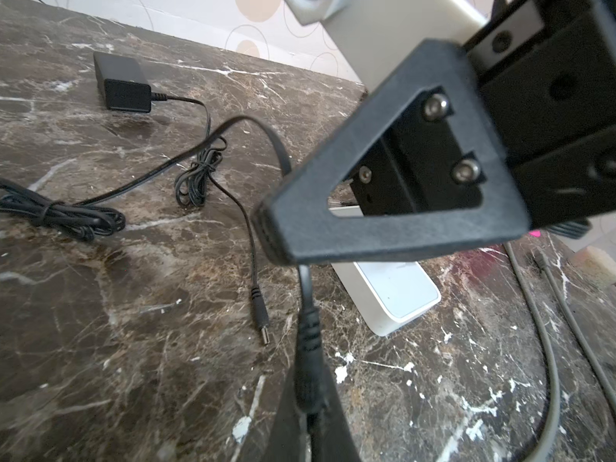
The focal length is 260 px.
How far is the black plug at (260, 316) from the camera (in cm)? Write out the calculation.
Real size ≈ 3.3 cm
Opposite edges: (252, 287), (268, 343)
Size in pixels = √((268 − 252)² + (343 − 287)²) = 58 px
Distance from the camera = focal length × real size ÷ size in pixels = 260 × 3.3 ÷ 58 = 14.8 cm
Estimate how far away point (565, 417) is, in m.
0.212
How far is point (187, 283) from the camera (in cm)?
15.7
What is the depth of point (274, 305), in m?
0.171
